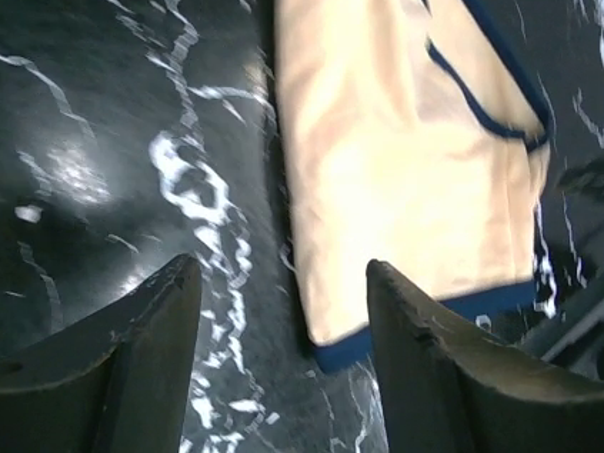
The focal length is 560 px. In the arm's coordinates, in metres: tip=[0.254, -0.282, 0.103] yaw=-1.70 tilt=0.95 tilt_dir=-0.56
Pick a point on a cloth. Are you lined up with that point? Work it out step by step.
Cloth: pixel (416, 123)
Spot straight below the gripper: (173, 240)
Gap right in the image: about 0.124 m
Gap up in the image: about 0.055 m
Image right, in the arm's axes = (cos(yaw), sin(yaw)) = (cos(-1.70), sin(-1.70)) = (-0.129, -0.992)
Image up, in the arm's axes = (-sin(yaw), cos(yaw)) = (0.992, -0.129)
Move = gap right * image right + gap up * image up = 0.124 * (-0.129, -0.992) + 0.055 * (0.992, -0.129) = (0.039, -0.130) m
New position = tip + move = (0.254, -0.282) + (0.039, -0.130) = (0.293, -0.412) m
Distance to move = sqrt(0.039^2 + (-0.130)^2) = 0.136 m
Lined up (within 0.02 m)? 0.136 >= 0.02, so no
